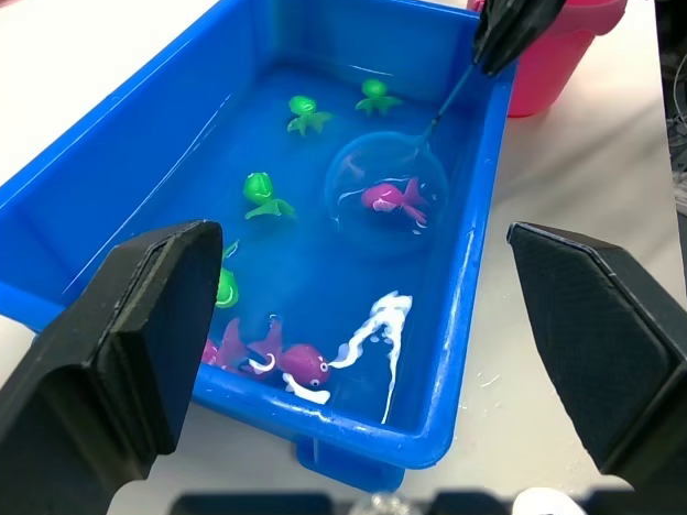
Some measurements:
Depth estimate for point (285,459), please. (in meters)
0.198
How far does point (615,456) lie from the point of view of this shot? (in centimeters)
6.6
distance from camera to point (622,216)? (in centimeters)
32.3
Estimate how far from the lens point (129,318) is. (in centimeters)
5.8
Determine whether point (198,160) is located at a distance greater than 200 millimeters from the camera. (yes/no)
Yes.
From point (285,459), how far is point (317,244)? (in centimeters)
11.7
